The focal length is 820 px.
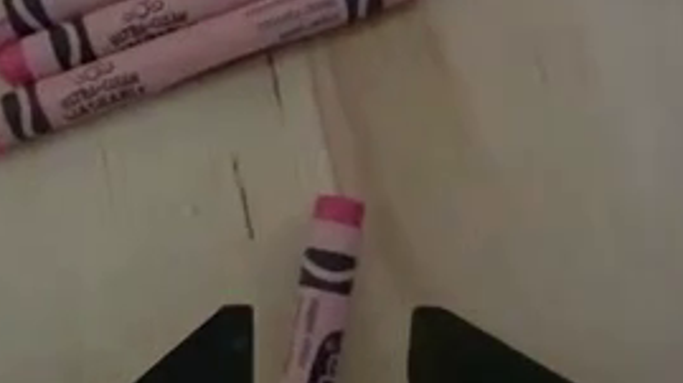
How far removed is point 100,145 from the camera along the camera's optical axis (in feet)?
0.463

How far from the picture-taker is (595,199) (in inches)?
5.68

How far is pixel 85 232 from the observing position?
0.139 m

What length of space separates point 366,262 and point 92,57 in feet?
0.192

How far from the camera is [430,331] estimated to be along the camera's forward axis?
9.9 centimetres

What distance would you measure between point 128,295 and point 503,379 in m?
0.075

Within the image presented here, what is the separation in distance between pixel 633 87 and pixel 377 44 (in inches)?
1.77

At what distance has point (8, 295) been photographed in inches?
5.37

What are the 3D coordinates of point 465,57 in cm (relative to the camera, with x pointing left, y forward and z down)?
(-2.1, 14.7, -2.3)

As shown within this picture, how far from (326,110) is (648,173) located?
56 mm

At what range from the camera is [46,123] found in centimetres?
13.7

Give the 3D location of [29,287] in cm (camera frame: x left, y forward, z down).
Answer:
(5.4, 13.7, 1.7)

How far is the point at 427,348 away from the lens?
0.321 ft

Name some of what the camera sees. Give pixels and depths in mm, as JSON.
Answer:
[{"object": "pink crayon", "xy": [311, 379], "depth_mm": 131}]

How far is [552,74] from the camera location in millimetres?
147
